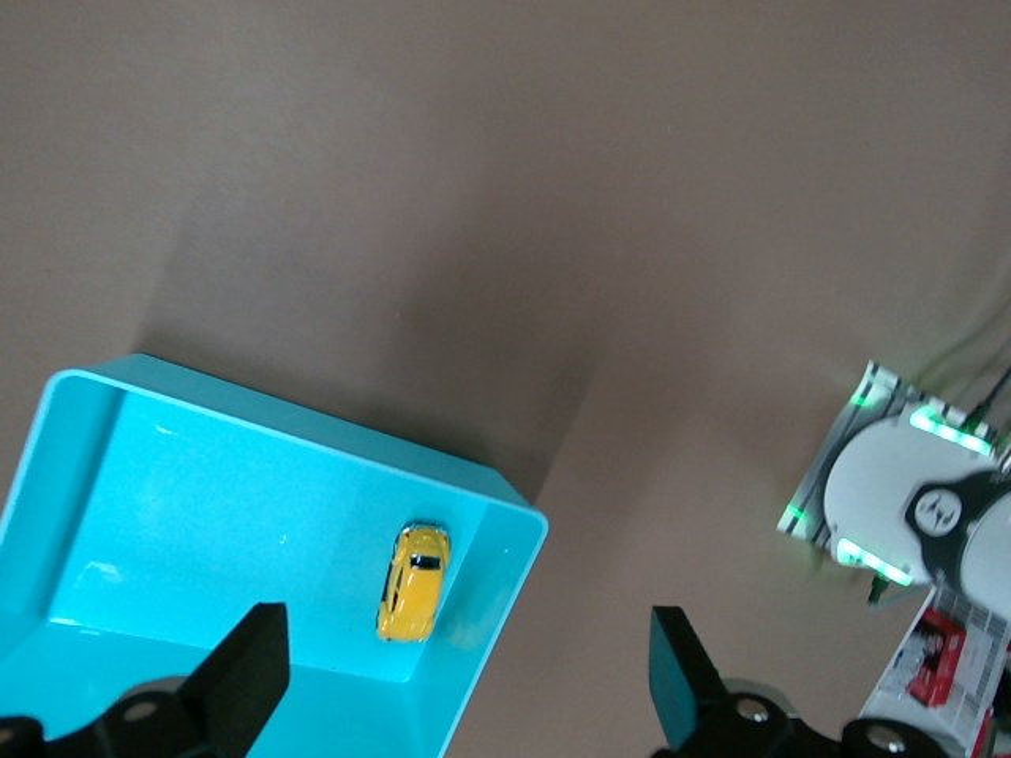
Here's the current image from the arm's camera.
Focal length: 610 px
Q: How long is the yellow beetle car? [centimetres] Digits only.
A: 10.0
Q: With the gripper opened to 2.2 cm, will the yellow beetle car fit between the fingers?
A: no
